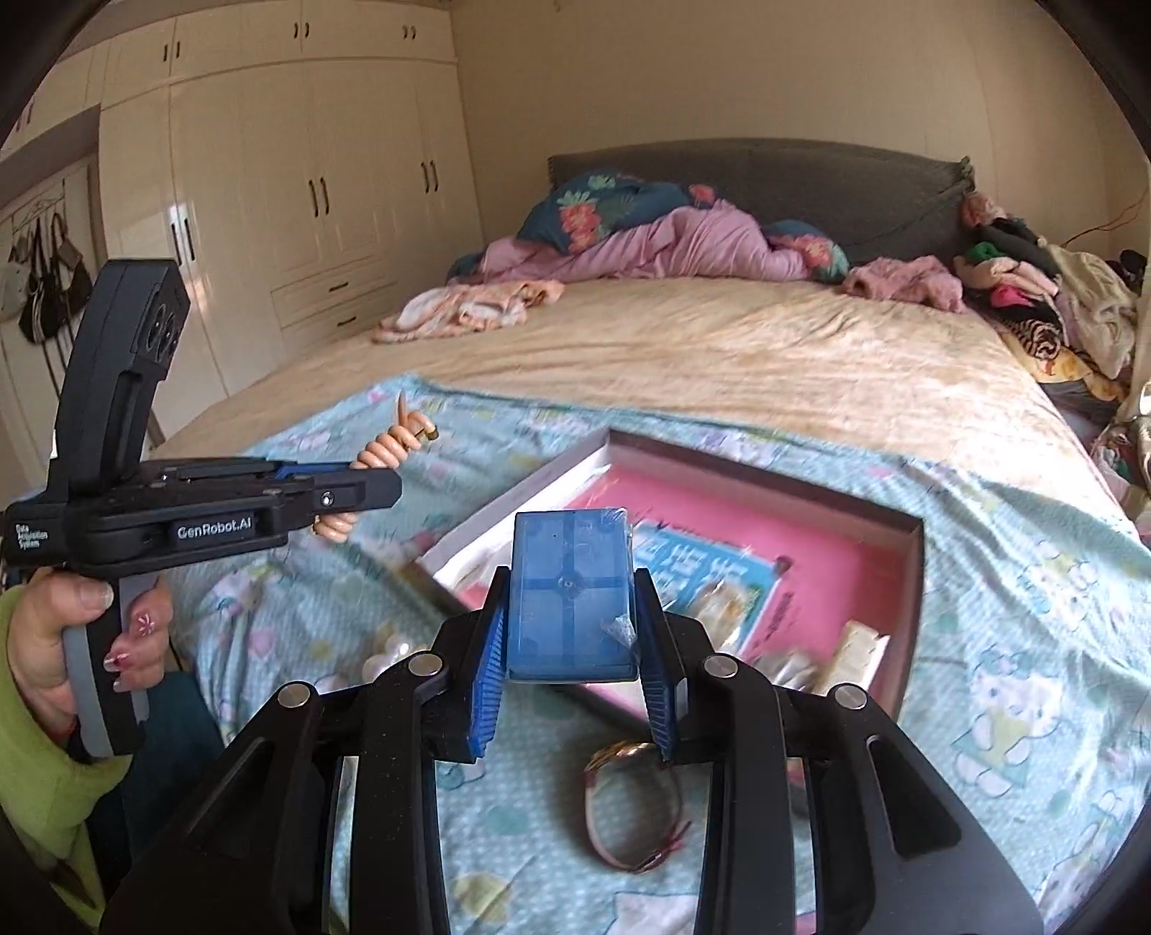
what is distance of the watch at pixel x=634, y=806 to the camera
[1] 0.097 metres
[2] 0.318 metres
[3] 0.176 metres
3
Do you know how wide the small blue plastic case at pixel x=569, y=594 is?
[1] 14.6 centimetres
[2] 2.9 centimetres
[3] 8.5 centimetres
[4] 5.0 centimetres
2
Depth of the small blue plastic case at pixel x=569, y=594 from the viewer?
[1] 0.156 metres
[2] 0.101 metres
2
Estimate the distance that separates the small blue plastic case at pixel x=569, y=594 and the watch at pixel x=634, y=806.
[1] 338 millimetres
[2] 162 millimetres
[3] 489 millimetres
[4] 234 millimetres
2
